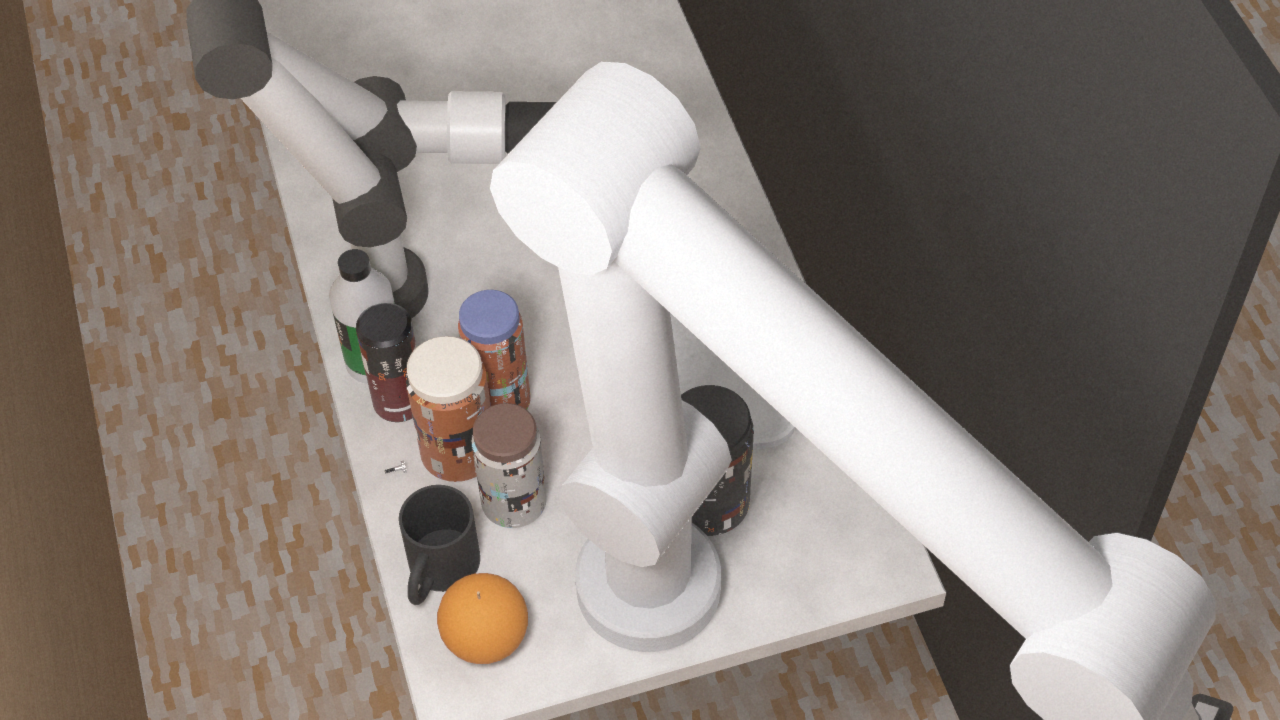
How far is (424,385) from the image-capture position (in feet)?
5.859

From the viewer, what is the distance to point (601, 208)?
1.312 meters

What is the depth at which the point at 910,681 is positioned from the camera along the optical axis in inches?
102.50

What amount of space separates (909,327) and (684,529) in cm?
73.5

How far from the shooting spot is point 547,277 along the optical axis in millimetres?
2044

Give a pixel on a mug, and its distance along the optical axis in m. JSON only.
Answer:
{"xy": [438, 527], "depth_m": 1.861}

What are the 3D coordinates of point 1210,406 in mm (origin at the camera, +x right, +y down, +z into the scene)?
(831, 68, 2850)

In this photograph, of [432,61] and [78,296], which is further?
[78,296]

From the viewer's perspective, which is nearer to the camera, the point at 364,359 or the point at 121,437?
the point at 364,359

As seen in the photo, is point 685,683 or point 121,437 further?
point 121,437

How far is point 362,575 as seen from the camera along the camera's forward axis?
2.710m

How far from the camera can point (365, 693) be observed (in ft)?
8.550

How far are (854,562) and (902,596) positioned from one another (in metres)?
0.056

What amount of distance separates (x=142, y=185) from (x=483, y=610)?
1.621 metres

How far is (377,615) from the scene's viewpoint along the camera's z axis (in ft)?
8.771

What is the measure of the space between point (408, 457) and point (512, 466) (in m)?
0.179

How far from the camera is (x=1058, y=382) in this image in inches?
75.53

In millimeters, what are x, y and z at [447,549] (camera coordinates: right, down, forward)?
(-174, 171, 1770)
